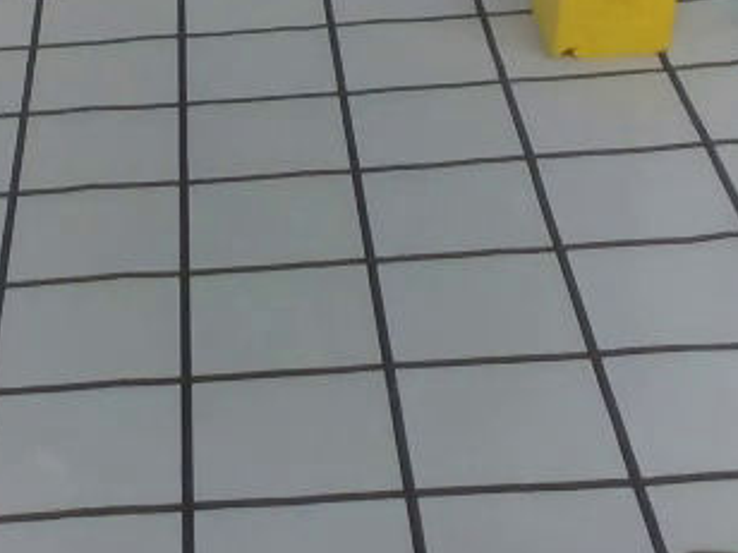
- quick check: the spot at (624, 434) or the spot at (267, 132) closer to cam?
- The spot at (624, 434)
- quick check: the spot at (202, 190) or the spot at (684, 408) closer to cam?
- The spot at (684, 408)
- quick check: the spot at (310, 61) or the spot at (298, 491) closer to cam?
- The spot at (298, 491)
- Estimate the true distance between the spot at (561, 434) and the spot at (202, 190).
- 13.5 centimeters
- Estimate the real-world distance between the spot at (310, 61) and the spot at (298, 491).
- 19.2 centimeters
